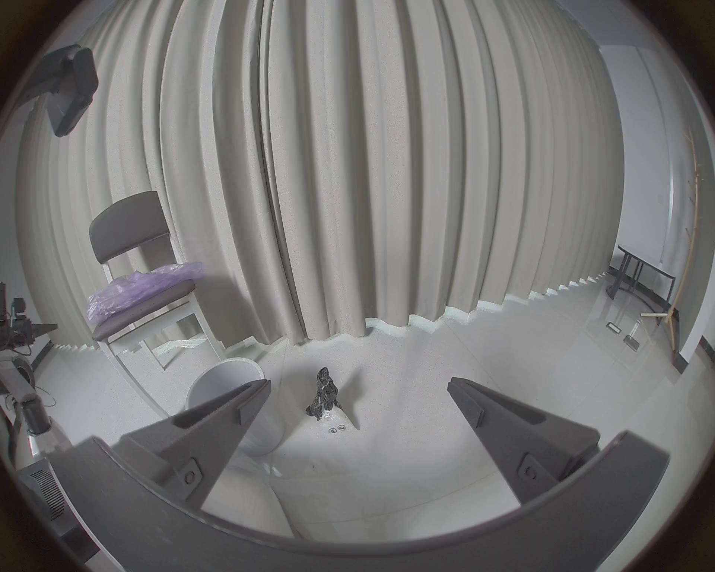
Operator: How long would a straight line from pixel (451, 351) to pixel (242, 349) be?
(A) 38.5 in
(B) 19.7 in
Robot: A
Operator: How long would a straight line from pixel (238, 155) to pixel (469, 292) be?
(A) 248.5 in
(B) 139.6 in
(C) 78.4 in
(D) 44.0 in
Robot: D
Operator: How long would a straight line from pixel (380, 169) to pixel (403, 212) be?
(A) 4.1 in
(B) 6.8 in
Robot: B
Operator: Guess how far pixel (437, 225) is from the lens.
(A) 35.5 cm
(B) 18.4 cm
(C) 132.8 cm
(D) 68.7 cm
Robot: D
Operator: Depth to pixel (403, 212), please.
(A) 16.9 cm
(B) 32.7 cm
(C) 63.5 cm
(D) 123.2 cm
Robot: C
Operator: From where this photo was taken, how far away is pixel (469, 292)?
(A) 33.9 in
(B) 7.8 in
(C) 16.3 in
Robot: A
